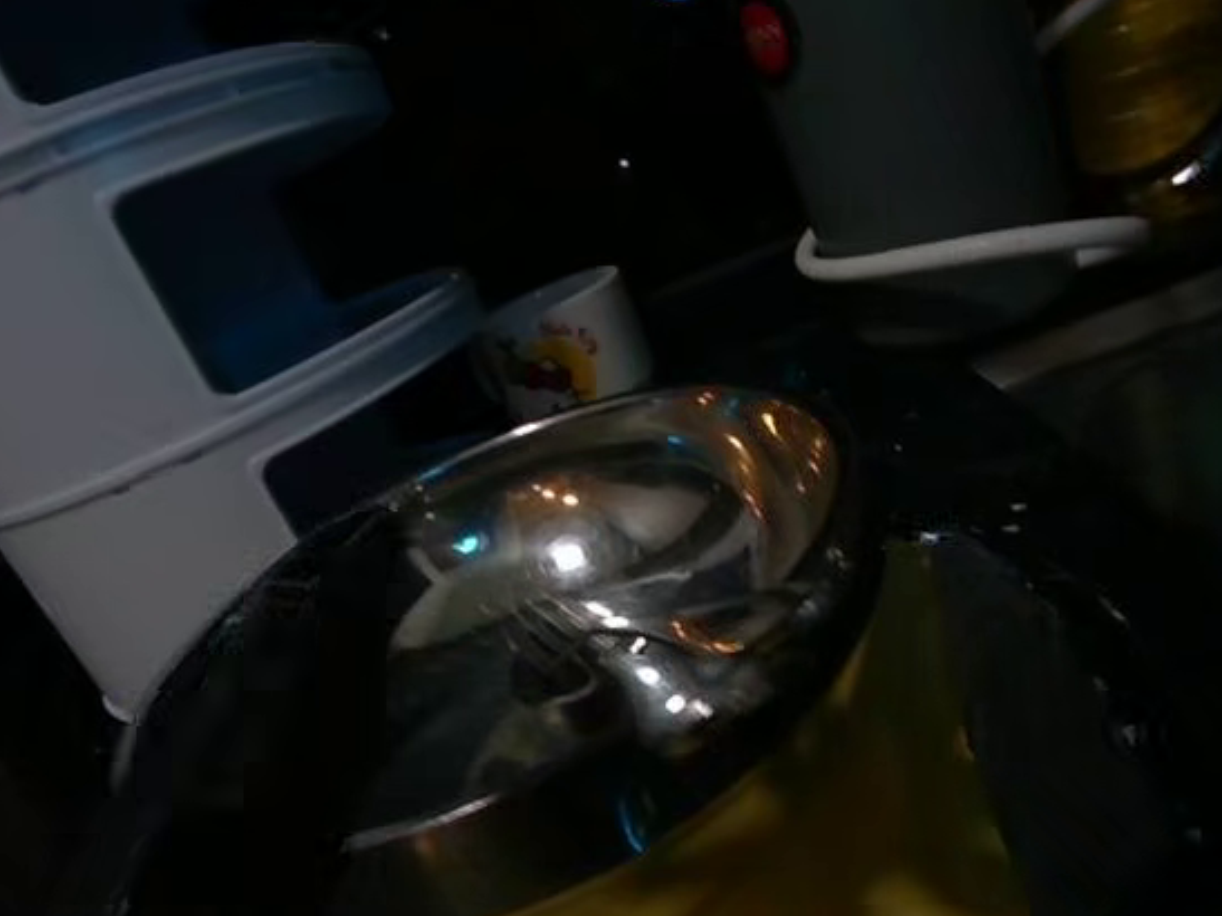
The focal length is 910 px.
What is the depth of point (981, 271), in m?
0.401
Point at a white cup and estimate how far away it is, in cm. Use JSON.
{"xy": [564, 349], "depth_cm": 46.7}
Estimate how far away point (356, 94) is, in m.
0.379
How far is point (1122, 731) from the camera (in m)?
0.069
